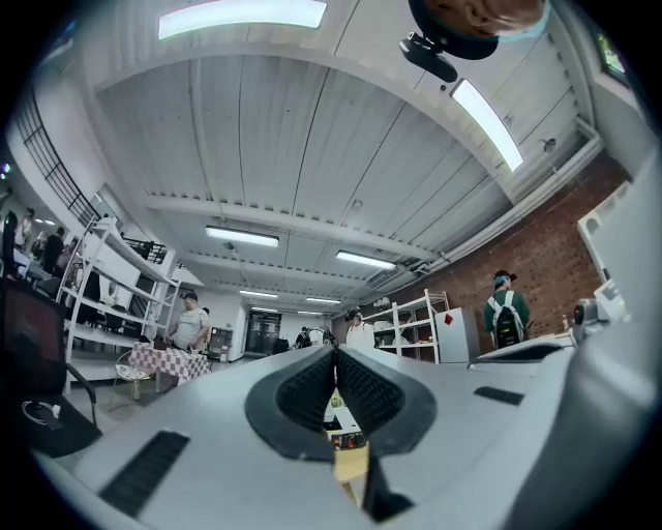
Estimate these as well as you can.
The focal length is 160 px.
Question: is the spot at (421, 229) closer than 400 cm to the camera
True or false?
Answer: True.

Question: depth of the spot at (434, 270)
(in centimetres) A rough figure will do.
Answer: Around 298 cm.

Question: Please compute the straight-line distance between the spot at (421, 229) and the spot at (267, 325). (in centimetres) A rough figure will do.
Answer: Around 576 cm.

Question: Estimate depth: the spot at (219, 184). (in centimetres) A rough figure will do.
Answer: Around 173 cm.

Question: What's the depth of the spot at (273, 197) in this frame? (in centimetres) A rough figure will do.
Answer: Around 200 cm.

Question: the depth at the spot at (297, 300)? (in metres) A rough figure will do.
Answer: Around 5.41 m.

